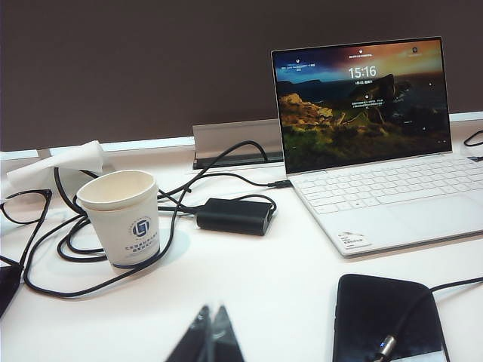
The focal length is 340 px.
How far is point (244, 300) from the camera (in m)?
0.325
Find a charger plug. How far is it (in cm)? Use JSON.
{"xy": [386, 346], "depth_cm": 25.1}
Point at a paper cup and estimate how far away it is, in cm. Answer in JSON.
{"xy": [124, 219], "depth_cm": 33.1}
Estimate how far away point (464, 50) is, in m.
0.685
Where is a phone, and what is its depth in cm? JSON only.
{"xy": [377, 317], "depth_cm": 28.3}
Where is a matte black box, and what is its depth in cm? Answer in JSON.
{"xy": [235, 216], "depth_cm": 42.5}
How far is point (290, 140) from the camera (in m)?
0.550
